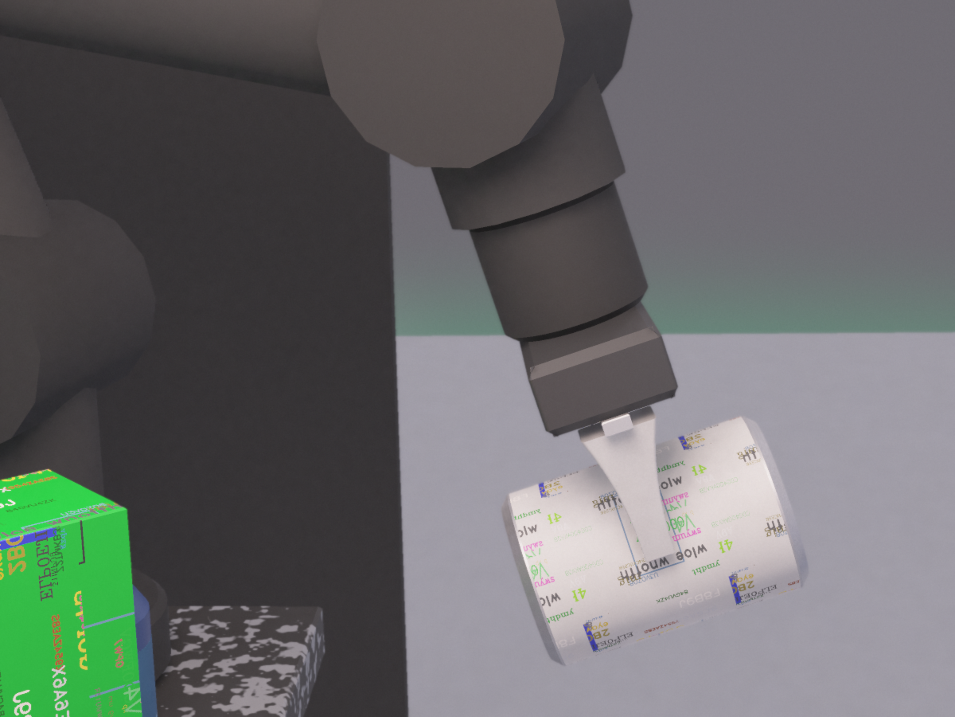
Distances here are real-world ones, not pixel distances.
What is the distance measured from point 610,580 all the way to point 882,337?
4.620 m

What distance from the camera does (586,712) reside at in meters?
2.968

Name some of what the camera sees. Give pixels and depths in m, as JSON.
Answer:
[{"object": "can", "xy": [609, 568], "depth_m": 0.730}]

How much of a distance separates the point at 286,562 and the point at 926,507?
281.1 cm

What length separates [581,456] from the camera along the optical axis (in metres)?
4.235

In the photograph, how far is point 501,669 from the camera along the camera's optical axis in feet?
10.276

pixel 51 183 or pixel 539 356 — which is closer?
pixel 539 356

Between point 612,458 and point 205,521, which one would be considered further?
point 205,521

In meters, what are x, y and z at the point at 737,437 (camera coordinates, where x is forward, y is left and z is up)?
(0.743, -0.104, -0.032)

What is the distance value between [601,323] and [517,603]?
2.731 meters

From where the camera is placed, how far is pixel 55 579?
0.619 m

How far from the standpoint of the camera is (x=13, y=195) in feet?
2.654

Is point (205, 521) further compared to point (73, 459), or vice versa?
point (205, 521)

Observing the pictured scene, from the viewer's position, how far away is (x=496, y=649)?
3.211 meters

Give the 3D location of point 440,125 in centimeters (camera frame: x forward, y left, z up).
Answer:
(68.1, 1.4, 8.5)

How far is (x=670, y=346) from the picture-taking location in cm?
516.7

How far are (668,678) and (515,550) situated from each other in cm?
240.9

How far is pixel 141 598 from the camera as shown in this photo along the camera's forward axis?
2.422 ft
